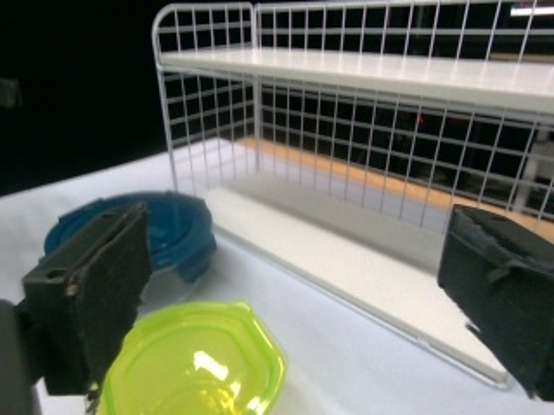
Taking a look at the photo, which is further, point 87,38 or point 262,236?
point 87,38

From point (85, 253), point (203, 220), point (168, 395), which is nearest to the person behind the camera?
point (85, 253)

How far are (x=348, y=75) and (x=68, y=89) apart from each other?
107.7cm

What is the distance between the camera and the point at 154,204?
368mm

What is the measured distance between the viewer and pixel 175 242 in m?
0.311

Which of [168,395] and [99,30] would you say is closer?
[168,395]

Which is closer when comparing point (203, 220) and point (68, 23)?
point (203, 220)

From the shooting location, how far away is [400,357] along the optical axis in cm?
29.7

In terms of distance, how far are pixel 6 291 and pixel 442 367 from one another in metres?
0.398

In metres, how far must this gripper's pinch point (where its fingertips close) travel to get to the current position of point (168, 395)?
0.144

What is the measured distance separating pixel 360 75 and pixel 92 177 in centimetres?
49.8

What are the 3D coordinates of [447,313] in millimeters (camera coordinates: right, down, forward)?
(141, 89, 319)

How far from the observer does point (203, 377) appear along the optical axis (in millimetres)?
211

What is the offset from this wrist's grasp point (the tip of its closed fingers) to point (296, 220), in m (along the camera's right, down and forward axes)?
(0.020, 0.009, 0.343)

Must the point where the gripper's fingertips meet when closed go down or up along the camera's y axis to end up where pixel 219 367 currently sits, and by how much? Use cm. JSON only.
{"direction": "down", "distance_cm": 8.6}

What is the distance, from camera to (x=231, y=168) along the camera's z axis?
2.097ft

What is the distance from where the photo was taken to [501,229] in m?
0.085

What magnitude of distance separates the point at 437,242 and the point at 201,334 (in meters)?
0.288

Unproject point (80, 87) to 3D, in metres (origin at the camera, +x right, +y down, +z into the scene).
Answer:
(-0.593, -0.363, 1.100)

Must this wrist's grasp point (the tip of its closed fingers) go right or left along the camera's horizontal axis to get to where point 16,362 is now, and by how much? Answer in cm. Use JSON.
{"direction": "left", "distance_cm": 3.9}

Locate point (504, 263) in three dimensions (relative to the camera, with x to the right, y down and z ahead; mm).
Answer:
(45, 11, 76)

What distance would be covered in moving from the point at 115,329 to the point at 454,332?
292mm

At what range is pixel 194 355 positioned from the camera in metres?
0.221

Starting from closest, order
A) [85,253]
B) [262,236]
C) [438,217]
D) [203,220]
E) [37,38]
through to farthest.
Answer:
[85,253], [203,220], [262,236], [438,217], [37,38]

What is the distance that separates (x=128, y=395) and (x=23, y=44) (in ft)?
3.659

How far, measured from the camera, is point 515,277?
0.074m

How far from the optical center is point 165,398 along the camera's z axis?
0.200 m
